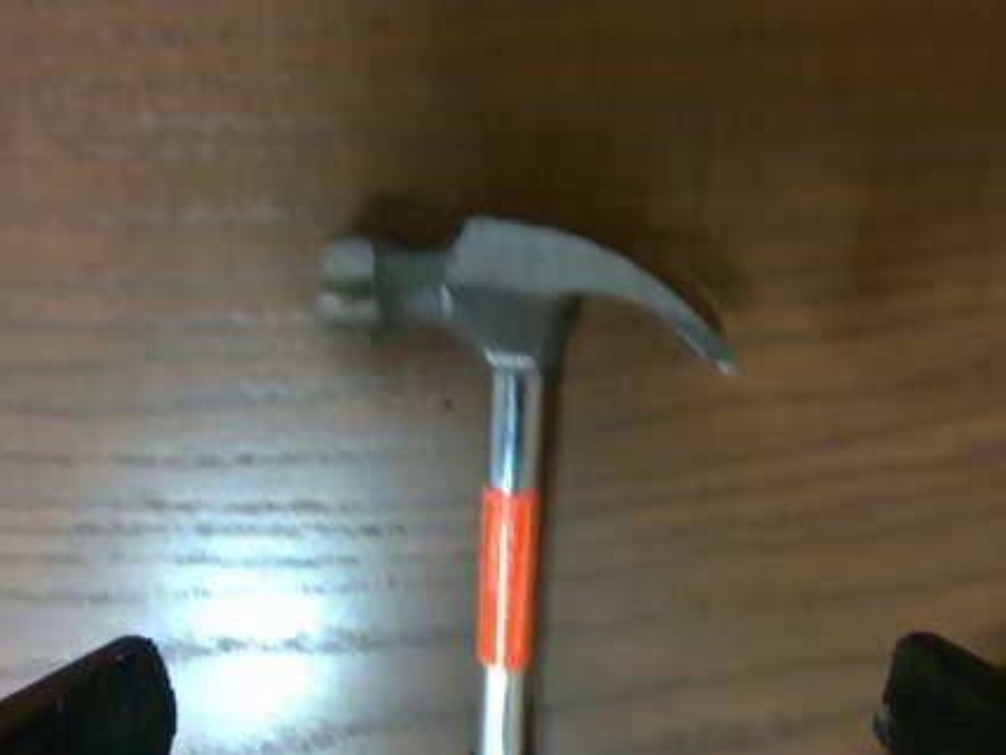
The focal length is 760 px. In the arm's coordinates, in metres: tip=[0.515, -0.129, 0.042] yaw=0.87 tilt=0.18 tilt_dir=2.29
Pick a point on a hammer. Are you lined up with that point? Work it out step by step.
Hammer: at (498, 284)
Where the gripper would land: (508, 555)
Error right in the picture ≈ -0.002 m
Error up in the picture ≈ 0.048 m
Picture right, in the arm's axes = (cos(yaw), sin(yaw)) = (cos(0.87), sin(0.87)) = (0.645, 0.764)
Picture up, in the arm's axes = (-sin(yaw), cos(yaw)) = (-0.764, 0.645)
Move = error right × picture right + error up × picture up = -0.002 × (0.645, 0.764) + 0.048 × (-0.764, 0.645) = (-0.038, 0.029) m
Goal = tip + move = (0.515, -0.129) + (-0.038, 0.029) = (0.477, -0.100) m
Distance to move = √((-0.038)² + 0.029²) = 0.048 m
Lined up (within 0.02 m)? 0.048 ≥ 0.02, so no
